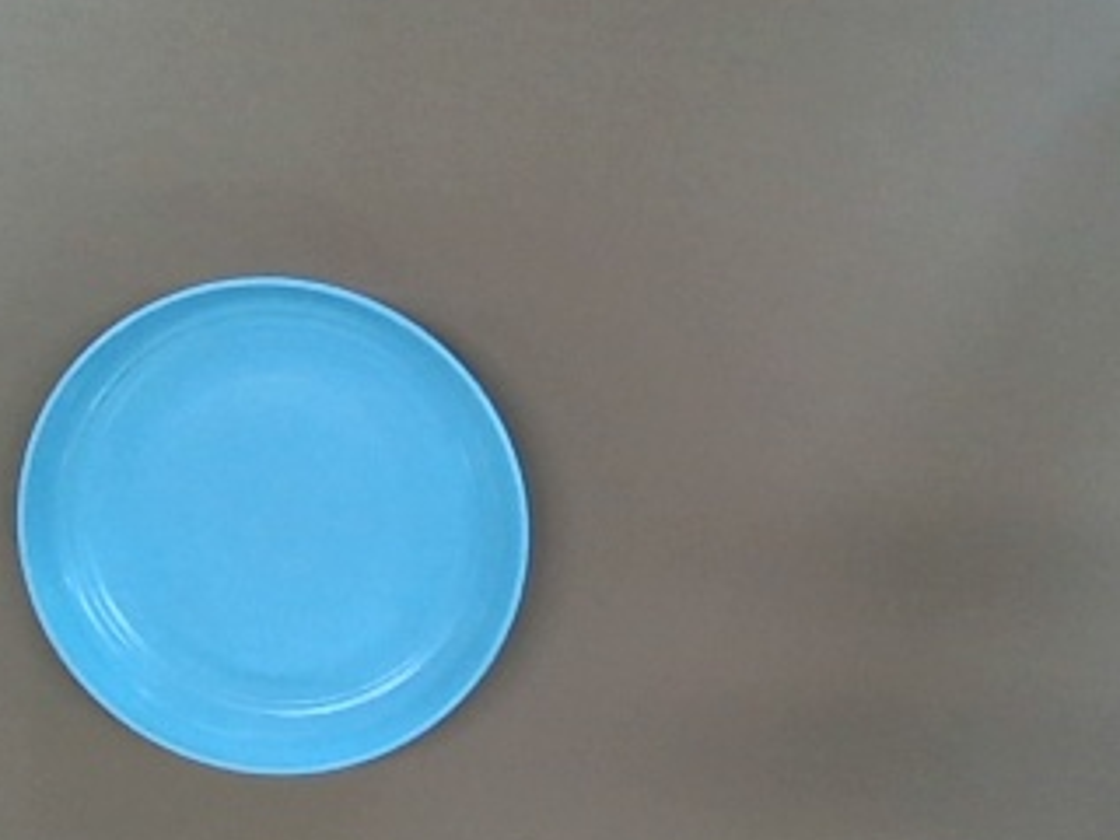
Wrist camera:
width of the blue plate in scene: 20.0 centimetres
